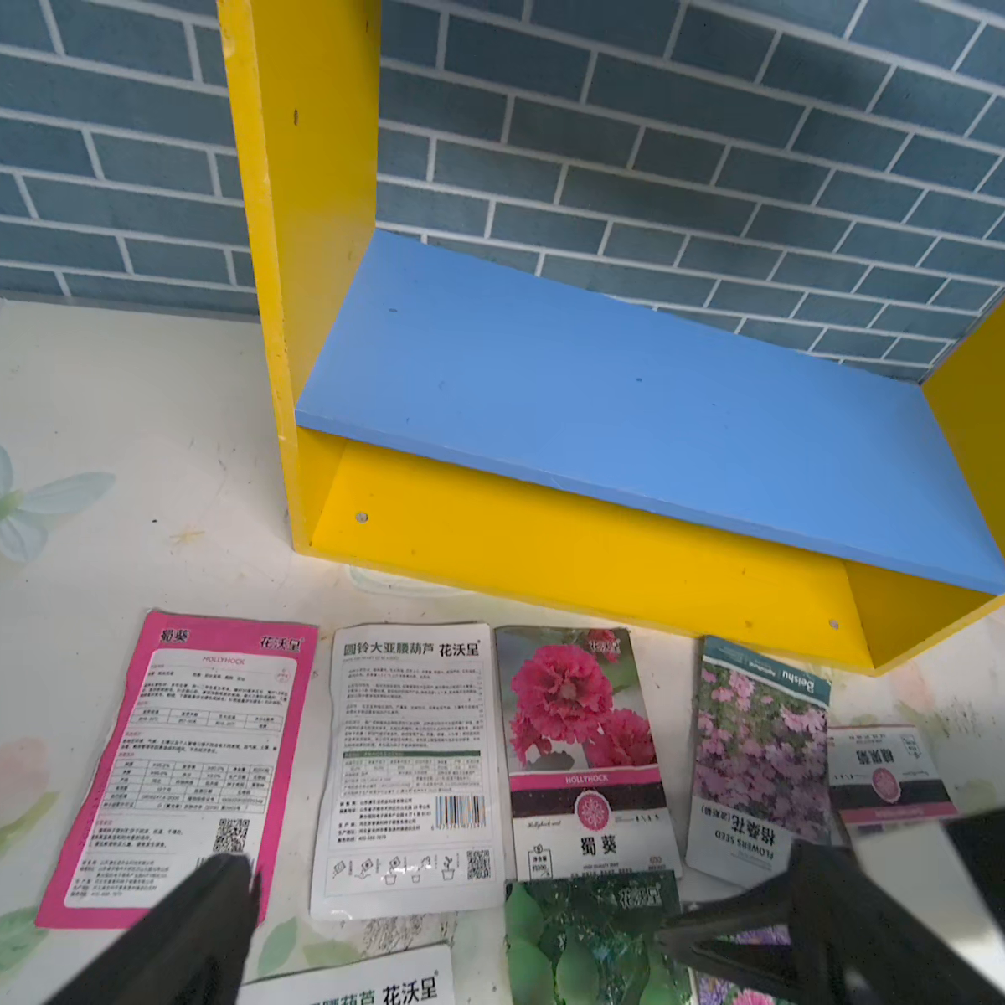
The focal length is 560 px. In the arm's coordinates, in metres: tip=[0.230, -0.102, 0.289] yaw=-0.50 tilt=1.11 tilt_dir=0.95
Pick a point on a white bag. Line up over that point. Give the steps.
White bag: at (404, 764)
Where the gripper would land: (394, 941)
Gap right in the picture ≈ -0.005 m
Gap up in the picture ≈ 0.090 m
Picture right, in the arm's axes = (cos(yaw), sin(yaw)) = (cos(-0.50), sin(-0.50)) = (0.878, -0.479)
Picture up, in the arm's axes = (-sin(yaw), cos(yaw)) = (0.479, 0.878)
Move = gap right * picture right + gap up * picture up = -0.005 * (0.878, -0.479) + 0.090 * (0.479, 0.878) = (0.039, 0.081) m
Target = tip + move = (0.230, -0.102) + (0.039, 0.081) = (0.269, -0.021) m
Distance to move = sqrt(0.039^2 + 0.081^2) = 0.090 m
Lined up already (within 0.02 m)? 0.090 >= 0.02, so no
